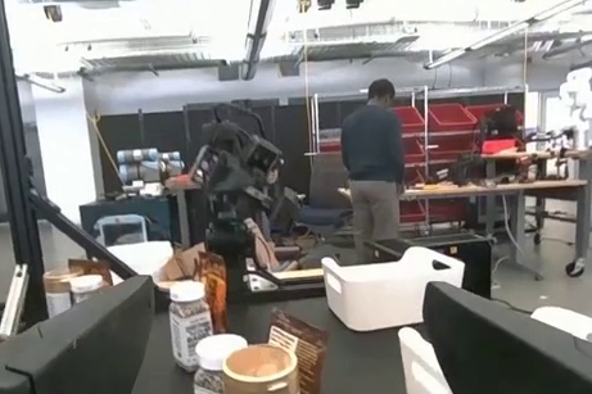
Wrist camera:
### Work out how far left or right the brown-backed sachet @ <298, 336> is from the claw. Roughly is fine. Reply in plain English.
The lateral move that lines the hand up with the brown-backed sachet @ <298, 336> is 3 cm right.

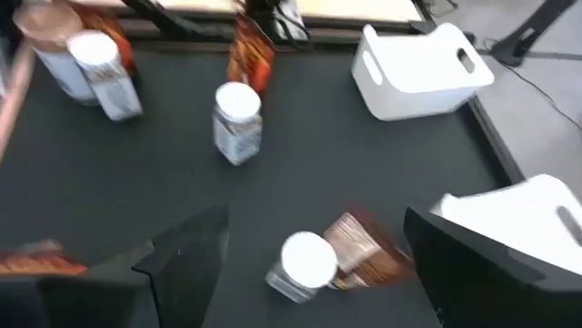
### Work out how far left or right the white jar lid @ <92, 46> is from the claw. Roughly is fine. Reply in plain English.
The lateral move that lines the hand up with the white jar lid @ <92, 46> is 23 cm left.

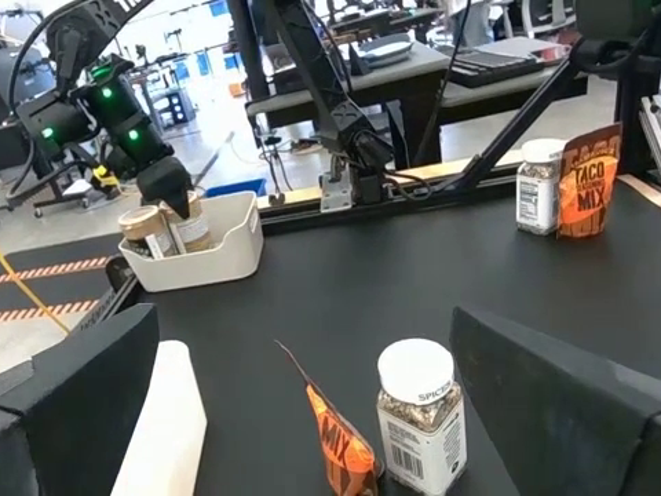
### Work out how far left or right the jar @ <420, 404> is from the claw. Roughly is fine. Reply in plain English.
The lateral move that lines the hand up with the jar @ <420, 404> is 8 cm right.

